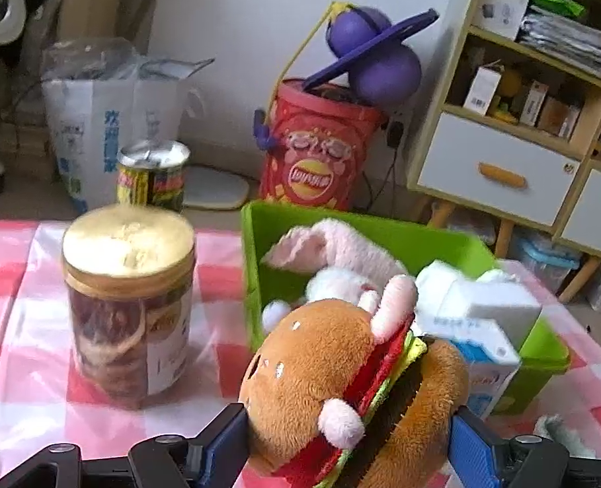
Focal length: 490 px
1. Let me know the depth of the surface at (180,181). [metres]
Approximately 0.359 metres.
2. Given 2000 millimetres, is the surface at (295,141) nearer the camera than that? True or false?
True.
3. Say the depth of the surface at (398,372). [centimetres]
13.6 centimetres or so.
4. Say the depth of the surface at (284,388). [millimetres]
Approximately 134 millimetres.
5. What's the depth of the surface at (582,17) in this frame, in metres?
The camera is 0.978 metres from the surface at (582,17).
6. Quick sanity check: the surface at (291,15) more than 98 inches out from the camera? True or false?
False.
